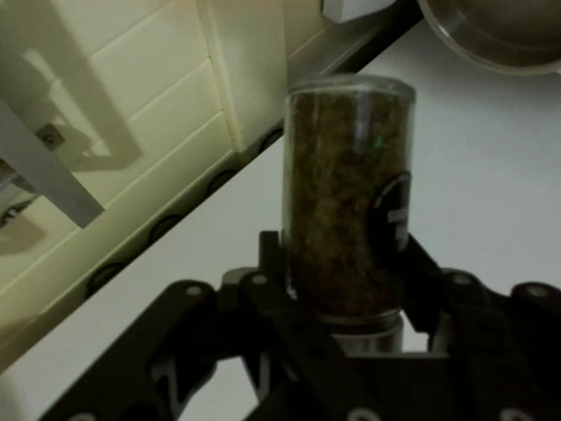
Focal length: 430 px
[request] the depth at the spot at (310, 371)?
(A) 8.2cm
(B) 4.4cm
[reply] (A) 8.2cm
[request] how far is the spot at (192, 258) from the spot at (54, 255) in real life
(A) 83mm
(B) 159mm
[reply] (B) 159mm
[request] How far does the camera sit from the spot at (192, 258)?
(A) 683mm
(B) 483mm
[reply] (B) 483mm
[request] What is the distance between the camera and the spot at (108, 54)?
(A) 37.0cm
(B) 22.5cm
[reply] (A) 37.0cm
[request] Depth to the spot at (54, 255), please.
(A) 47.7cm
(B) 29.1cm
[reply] (A) 47.7cm
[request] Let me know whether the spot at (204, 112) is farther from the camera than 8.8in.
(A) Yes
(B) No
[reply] (A) Yes
